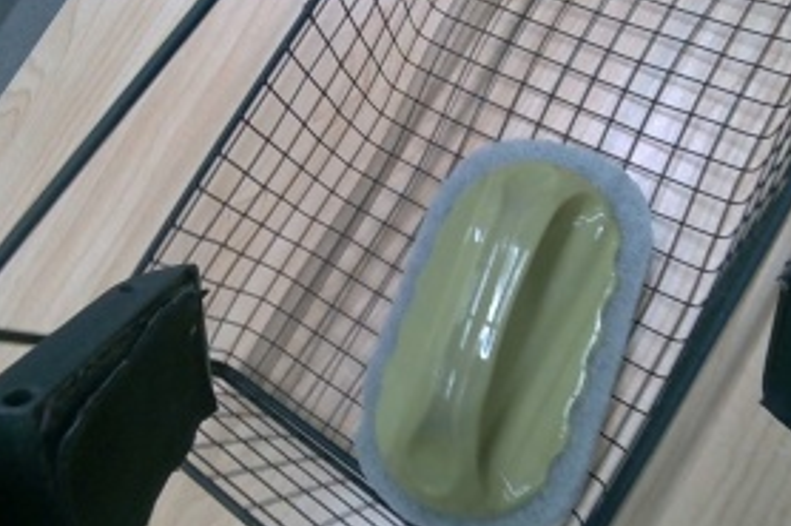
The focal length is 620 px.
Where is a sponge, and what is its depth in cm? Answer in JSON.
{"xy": [496, 362], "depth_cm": 18.1}
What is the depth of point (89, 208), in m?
0.303
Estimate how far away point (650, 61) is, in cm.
23.6
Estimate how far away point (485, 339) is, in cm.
17.9
